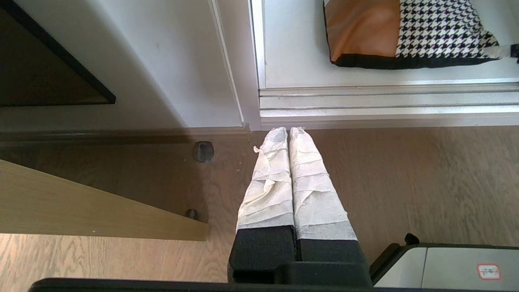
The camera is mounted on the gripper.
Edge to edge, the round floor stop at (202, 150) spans 2.4in.
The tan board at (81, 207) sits 9.3in from the camera.
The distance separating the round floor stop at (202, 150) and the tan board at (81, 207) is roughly 21.1in.
